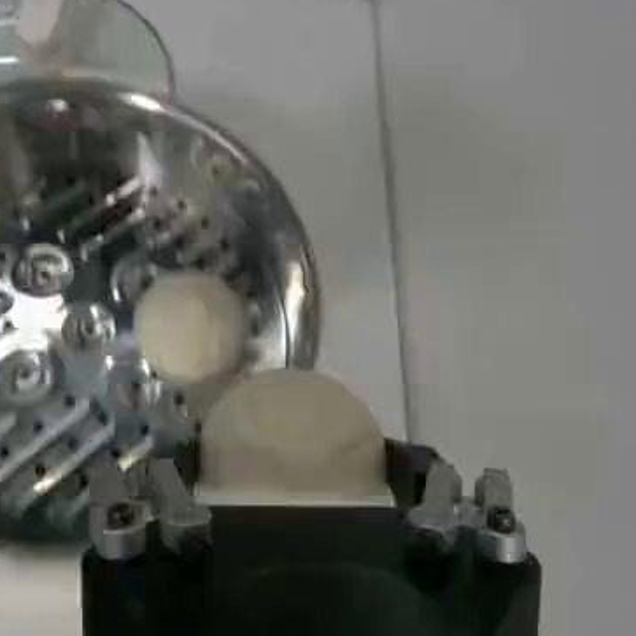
What's the range from the camera to the carried baozi located at <289, 433>?
~19.5 cm
Width of the carried baozi located at <289, 433> please.
~6.1 cm
